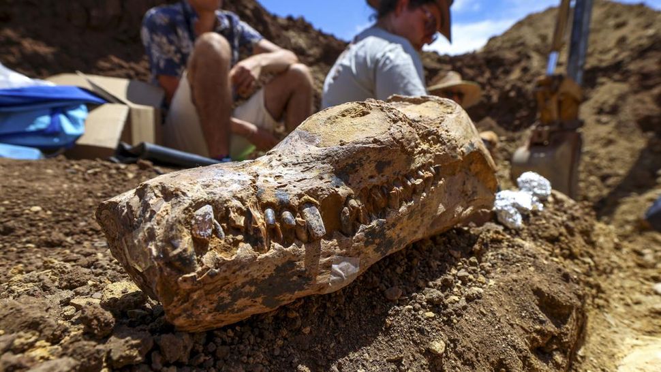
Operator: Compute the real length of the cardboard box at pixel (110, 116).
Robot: It measures roughly 1.6 feet.
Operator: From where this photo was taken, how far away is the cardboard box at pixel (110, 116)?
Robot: Approximately 7.4 feet.
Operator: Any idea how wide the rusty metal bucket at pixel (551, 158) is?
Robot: About 1.2 feet, judging by the image.
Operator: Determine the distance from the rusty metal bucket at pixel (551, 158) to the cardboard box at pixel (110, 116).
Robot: Close to 7.6 feet.
